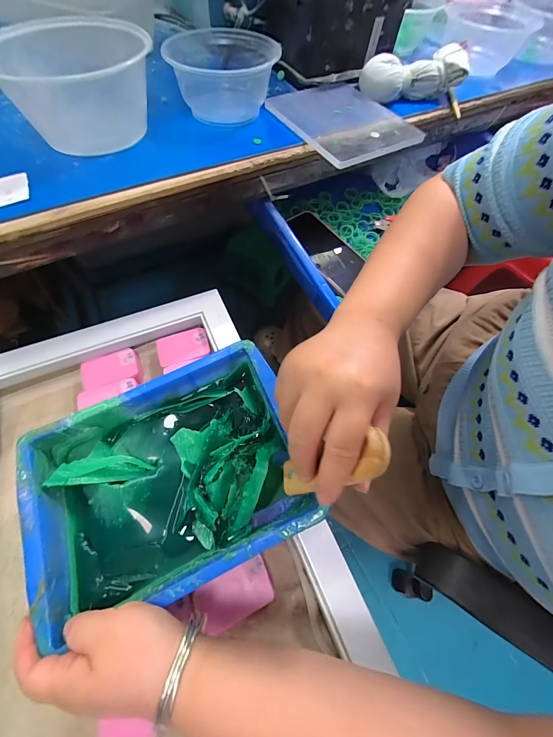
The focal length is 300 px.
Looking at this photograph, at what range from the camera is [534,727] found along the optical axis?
0.617 ft

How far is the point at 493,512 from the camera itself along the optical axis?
0.294 metres

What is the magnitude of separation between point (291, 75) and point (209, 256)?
90.8 cm

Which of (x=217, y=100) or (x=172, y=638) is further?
(x=217, y=100)

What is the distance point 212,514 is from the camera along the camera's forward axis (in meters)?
0.278

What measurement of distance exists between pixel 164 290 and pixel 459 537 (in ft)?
4.442

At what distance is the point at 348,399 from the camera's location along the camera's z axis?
0.584 feet

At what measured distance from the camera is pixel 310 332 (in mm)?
595

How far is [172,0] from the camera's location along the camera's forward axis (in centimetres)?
48.7

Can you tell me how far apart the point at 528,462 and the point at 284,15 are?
23.11 inches

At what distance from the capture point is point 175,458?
315mm

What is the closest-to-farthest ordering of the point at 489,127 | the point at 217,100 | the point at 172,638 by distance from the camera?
the point at 172,638, the point at 217,100, the point at 489,127

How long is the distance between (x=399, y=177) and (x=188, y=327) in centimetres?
46.9

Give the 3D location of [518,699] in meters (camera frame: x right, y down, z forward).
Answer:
(0.472, 0.643, 0.656)

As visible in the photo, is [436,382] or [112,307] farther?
[112,307]

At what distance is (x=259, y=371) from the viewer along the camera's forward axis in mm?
305

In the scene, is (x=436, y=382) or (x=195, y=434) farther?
(x=436, y=382)

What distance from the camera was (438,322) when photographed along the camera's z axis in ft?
1.497

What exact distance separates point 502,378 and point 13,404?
21.28 inches

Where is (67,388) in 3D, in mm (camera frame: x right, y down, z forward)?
(-286, 25, 400)

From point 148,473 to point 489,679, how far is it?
34.08 inches

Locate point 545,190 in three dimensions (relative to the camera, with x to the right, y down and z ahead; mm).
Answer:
(189, -127, 214)

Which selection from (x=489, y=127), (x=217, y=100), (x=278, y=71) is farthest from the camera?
(x=489, y=127)
